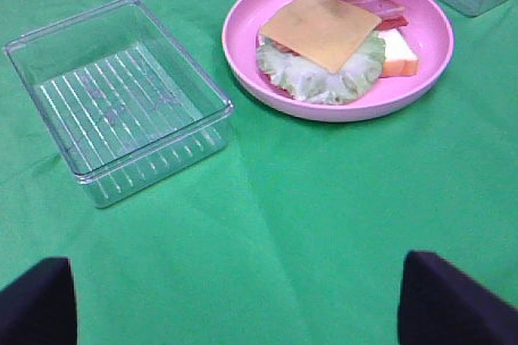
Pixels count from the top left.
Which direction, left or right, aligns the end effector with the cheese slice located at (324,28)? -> Right
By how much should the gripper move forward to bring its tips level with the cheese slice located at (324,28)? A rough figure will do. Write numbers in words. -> Forty-two centimetres
